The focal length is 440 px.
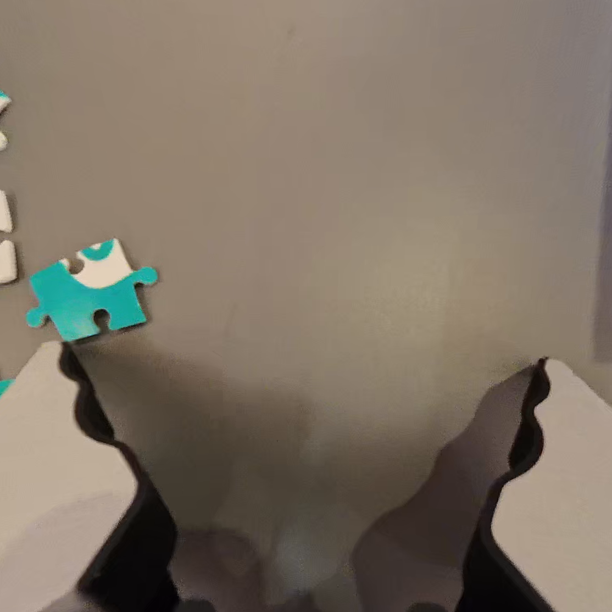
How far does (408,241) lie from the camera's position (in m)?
0.144

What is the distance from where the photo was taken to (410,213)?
0.147 meters

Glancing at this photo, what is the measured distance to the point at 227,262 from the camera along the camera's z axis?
0.143 m

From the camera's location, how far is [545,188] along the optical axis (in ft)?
0.487

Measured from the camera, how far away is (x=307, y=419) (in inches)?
5.09

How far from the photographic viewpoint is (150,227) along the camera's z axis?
0.147 meters

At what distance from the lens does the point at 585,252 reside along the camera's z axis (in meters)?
0.142
